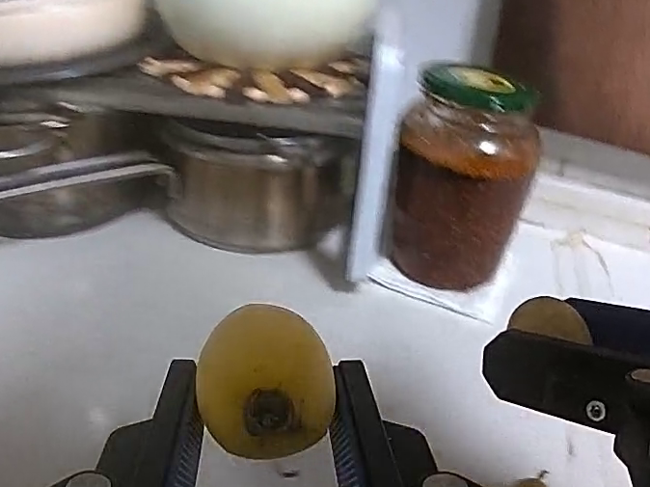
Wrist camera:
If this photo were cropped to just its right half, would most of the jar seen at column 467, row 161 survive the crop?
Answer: yes
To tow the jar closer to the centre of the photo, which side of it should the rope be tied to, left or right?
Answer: left
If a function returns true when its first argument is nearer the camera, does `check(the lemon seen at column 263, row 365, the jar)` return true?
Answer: yes
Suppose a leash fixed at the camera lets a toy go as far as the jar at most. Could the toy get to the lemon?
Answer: yes
